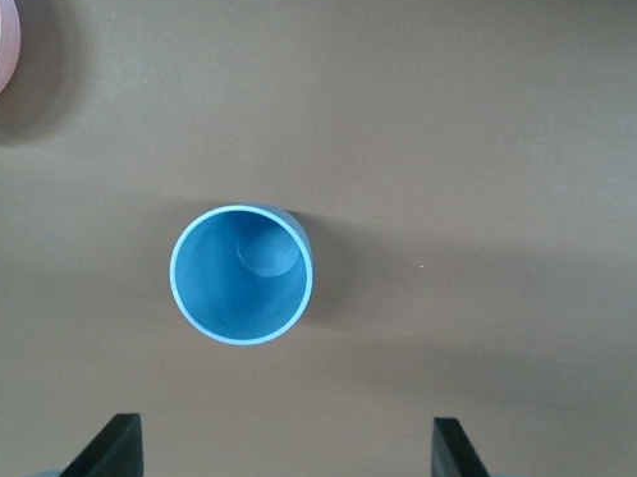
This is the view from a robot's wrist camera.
The distance between the lens and the blue cup is 0.38 meters.
Measured left/right from the fingertips, the blue cup sits 0.05 meters to the left.
In the tool frame, the blue cup's up/down displacement from the approach line is 0.03 meters up.
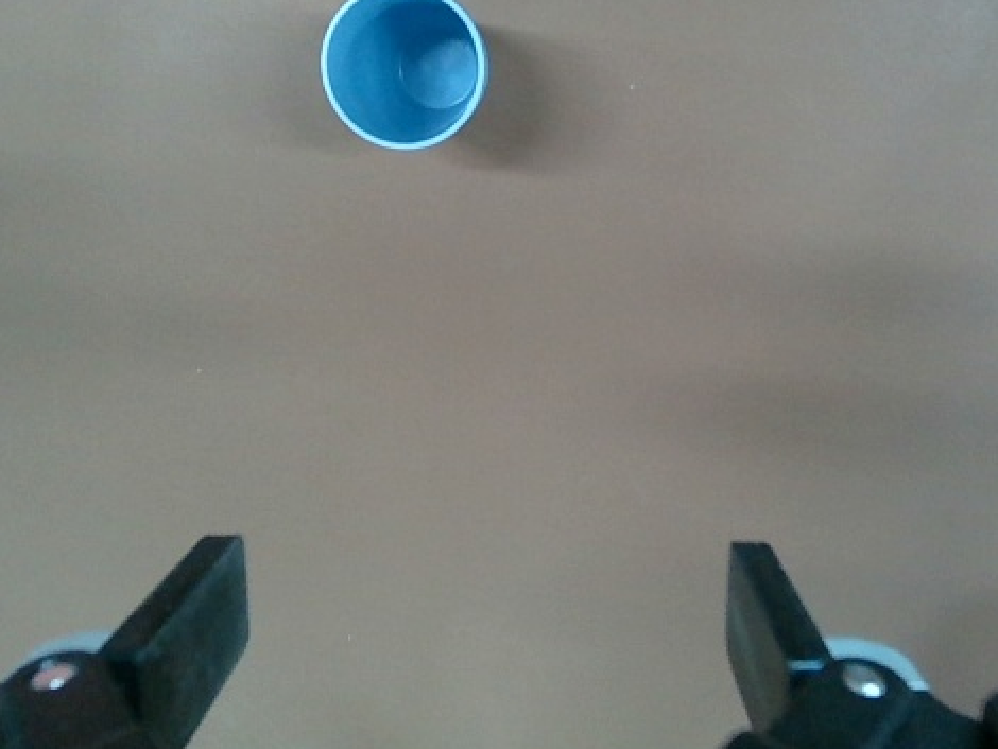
The distance between the lens and the blue cup located at column 404, row 56 is 0.49 meters.
Measured left/right from the fingertips, the blue cup located at column 404, row 56 sits 0.07 meters to the left.
In the tool frame, the blue cup located at column 404, row 56's up/down displacement from the approach line is 0.14 meters up.
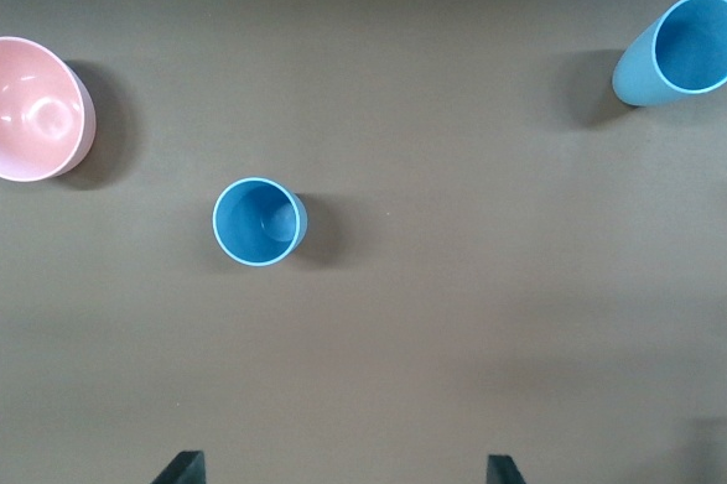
The distance between the lens and the blue cup located at column 259, row 216 is 0.52 meters.
Measured left/right from the fingertips, the blue cup located at column 259, row 216 sits 0.12 meters to the left.
In the tool frame, the blue cup located at column 259, row 216's up/down displacement from the approach line is 0.10 meters up.
